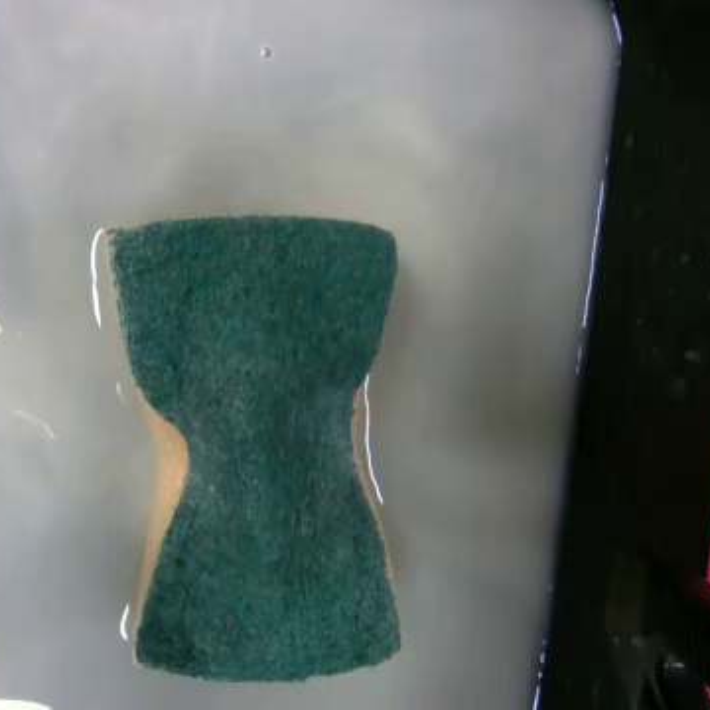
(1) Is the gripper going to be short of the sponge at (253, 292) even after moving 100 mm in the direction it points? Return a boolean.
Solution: False
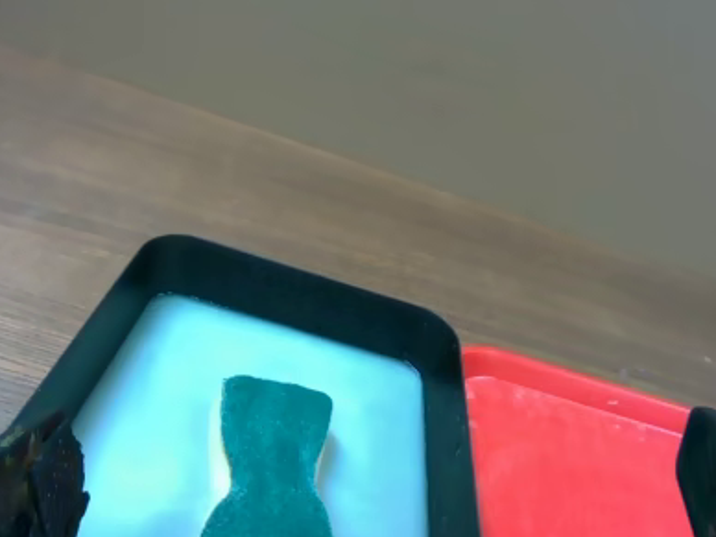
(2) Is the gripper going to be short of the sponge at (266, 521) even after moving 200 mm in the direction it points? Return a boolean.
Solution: False
